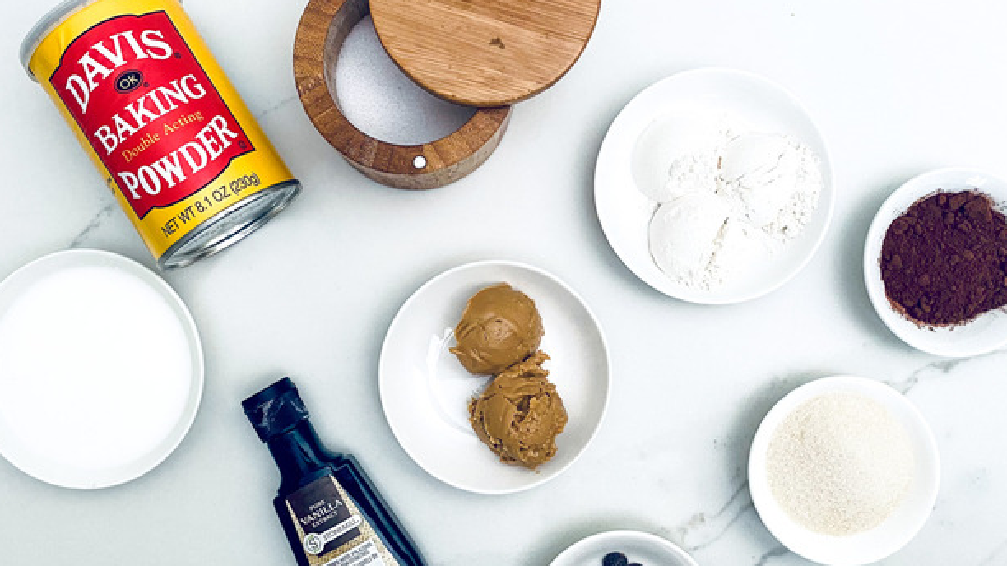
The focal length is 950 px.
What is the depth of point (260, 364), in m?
0.42
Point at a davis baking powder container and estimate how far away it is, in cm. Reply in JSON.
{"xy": [157, 115], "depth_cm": 35.1}
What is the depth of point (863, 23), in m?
0.42
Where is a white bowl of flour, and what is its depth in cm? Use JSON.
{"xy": [714, 186], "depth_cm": 39.4}
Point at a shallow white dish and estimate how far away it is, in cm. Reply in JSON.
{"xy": [84, 369], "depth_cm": 40.5}
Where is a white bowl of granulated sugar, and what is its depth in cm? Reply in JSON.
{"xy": [844, 471], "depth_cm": 39.2}
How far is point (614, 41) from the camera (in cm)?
41.6
